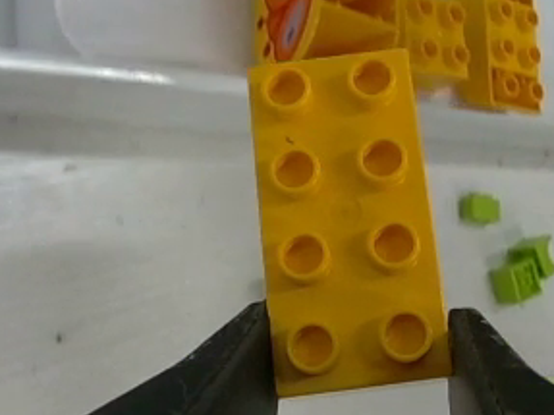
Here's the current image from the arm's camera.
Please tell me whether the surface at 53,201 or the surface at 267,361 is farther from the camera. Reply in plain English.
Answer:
Seen from the camera, of the surface at 53,201 and the surface at 267,361 the further one is the surface at 53,201.
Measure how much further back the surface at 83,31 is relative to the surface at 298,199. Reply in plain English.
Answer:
From the camera, the surface at 83,31 is more distant than the surface at 298,199 by 9.7 centimeters.
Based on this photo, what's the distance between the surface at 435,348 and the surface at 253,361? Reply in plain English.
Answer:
Taking depth into account, the surface at 435,348 and the surface at 253,361 are 3.2 centimeters apart.
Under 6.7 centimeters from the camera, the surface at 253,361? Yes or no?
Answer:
No
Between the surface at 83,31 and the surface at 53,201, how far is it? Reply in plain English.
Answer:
The surface at 83,31 lies at a distance from the surface at 53,201 of about 5.1 centimeters.
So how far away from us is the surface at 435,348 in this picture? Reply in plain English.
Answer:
The surface at 435,348 lies at roughly 12.8 centimeters from the camera.
